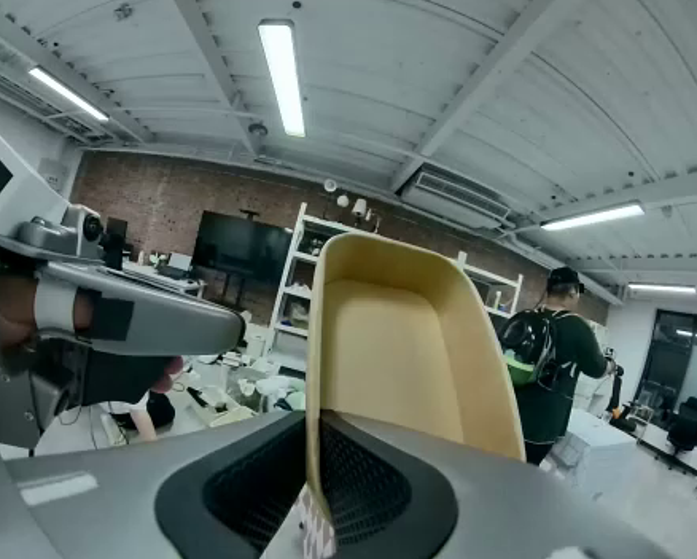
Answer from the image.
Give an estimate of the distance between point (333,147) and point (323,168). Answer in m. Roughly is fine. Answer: 0.4 m
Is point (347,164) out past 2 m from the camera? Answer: Yes
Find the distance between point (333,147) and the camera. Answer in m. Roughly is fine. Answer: 2.8 m
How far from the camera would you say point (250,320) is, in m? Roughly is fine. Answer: 3.1 m
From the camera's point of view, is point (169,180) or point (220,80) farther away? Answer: Point (169,180)
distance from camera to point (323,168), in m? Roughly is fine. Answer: 3.2 m
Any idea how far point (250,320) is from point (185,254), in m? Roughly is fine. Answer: 1.4 m
